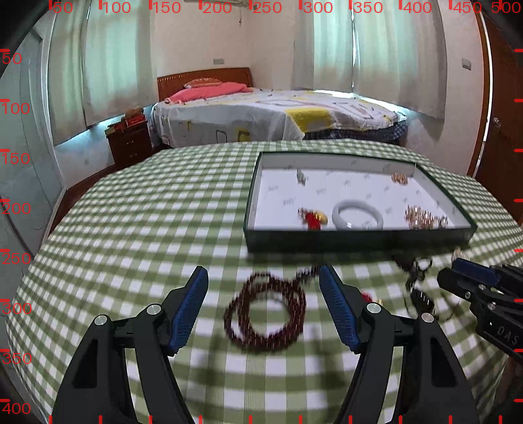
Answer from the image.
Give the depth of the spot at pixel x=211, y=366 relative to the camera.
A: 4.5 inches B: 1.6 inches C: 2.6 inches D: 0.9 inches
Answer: A
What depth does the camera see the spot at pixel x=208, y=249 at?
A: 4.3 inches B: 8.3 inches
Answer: B
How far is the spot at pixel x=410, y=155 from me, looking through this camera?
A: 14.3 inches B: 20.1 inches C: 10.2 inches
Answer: B
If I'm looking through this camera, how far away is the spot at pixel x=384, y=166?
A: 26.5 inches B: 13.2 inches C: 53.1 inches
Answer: B
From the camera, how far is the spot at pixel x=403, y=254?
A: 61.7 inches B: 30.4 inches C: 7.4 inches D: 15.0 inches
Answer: C
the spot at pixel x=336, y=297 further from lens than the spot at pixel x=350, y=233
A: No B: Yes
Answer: A
